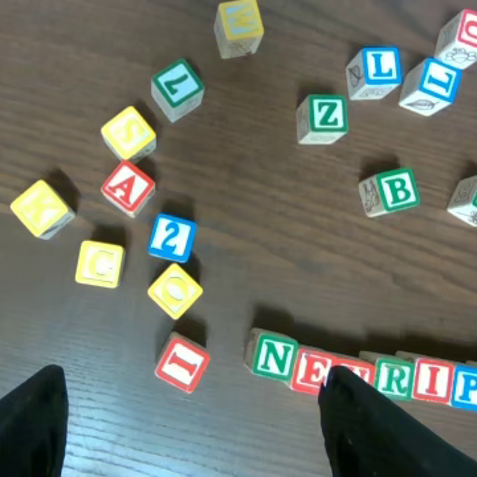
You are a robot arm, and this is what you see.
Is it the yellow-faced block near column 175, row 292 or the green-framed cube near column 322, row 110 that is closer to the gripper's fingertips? yellow-faced block
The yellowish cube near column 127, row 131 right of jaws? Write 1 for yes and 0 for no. 0
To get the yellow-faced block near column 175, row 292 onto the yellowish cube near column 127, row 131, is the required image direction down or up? up
